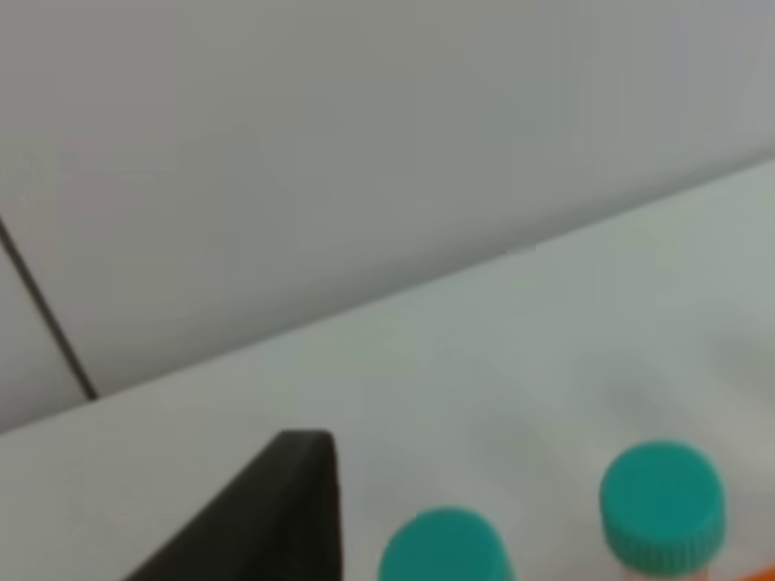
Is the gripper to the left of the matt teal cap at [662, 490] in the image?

Yes

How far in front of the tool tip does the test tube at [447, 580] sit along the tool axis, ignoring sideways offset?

3.6 cm

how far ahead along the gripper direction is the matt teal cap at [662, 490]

4.4 cm

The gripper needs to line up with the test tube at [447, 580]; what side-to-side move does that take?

Left by 1.9 cm

